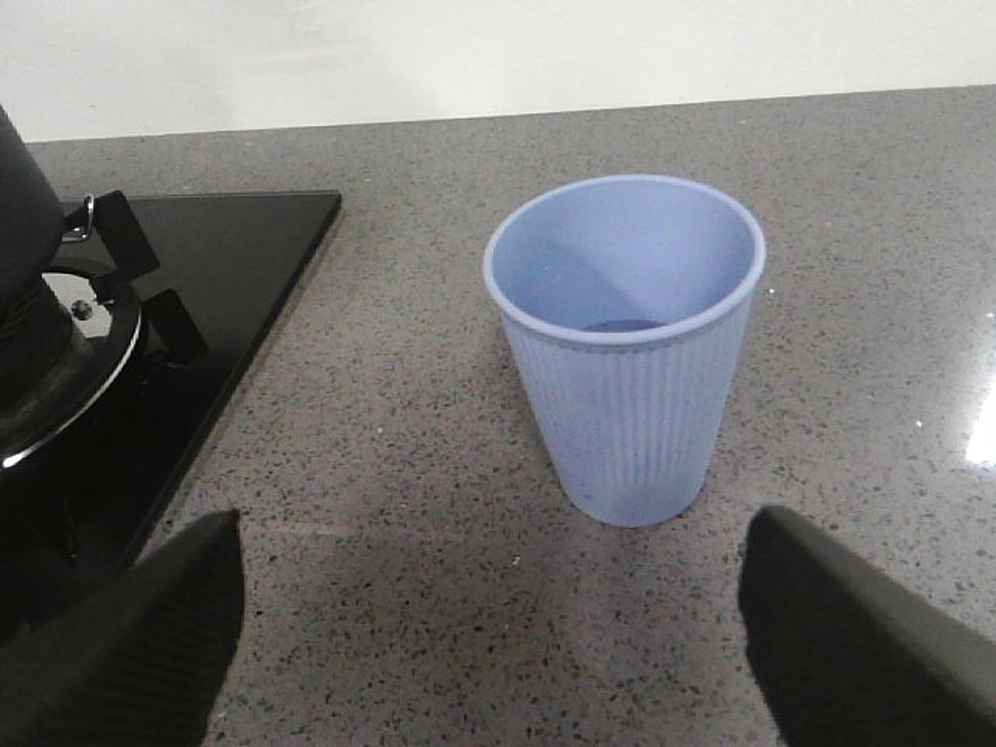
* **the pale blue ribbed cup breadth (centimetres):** 7.3
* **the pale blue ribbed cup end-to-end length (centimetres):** 11.5
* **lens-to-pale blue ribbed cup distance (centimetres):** 27.4
